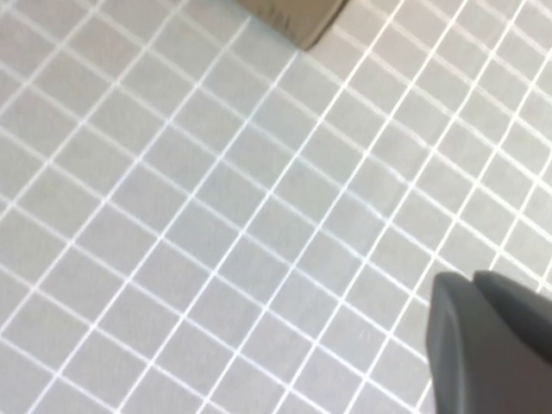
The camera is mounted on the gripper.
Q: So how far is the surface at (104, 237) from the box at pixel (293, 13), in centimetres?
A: About 21.5 centimetres apart.
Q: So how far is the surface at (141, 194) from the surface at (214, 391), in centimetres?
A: About 15.3 centimetres apart.
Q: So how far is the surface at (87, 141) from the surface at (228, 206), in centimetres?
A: About 11.4 centimetres apart.
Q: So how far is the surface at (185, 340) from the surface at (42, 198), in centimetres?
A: About 14.3 centimetres apart.
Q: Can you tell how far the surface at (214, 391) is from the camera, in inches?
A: The depth is 14.8 inches.
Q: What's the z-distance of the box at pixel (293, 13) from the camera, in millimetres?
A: Around 386 millimetres.
